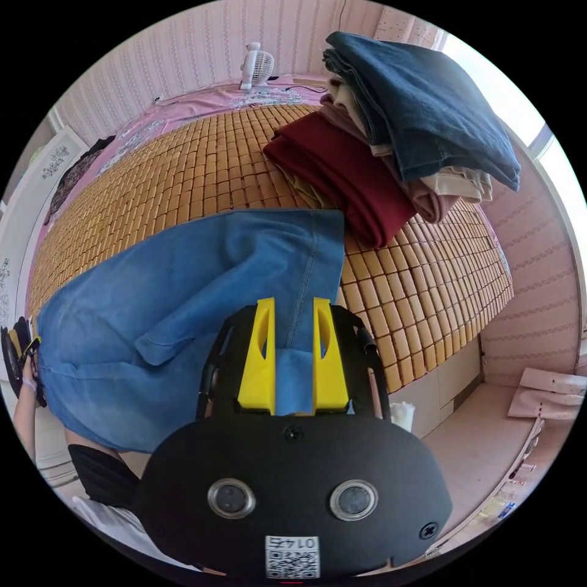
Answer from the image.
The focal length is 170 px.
Query: Based on this photo, what's the distance between the point at [373, 311] and the point at [368, 238]? (Unit: inches)
Result: About 4.7in.
Query: The point at [368, 238] or the point at [174, 186]: which one is farther away from the camera?
Result: The point at [174, 186].
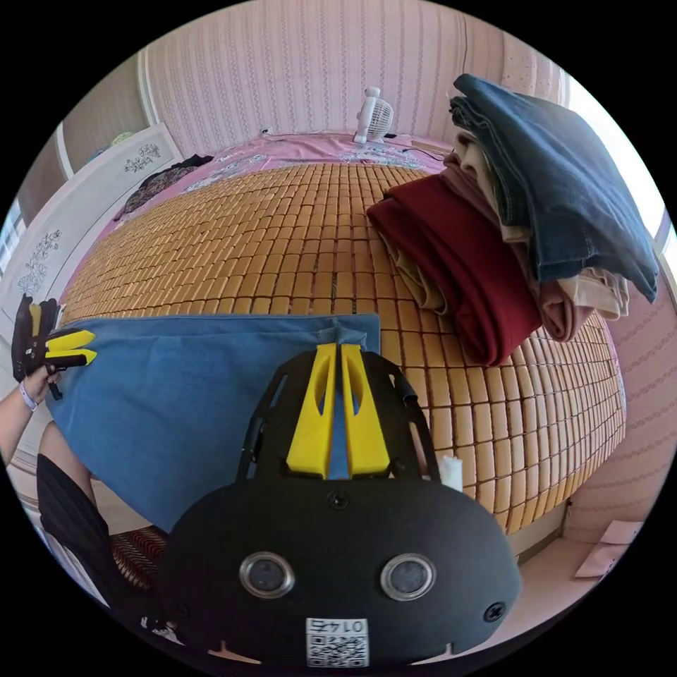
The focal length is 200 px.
Query: Based on this photo, what's the distance between the point at [305, 197] and the point at [216, 324]? (Unit: inches)
Result: About 15.5in.
Query: The point at [305, 197] or the point at [338, 283]: which one is farther away from the camera?
Result: The point at [305, 197].
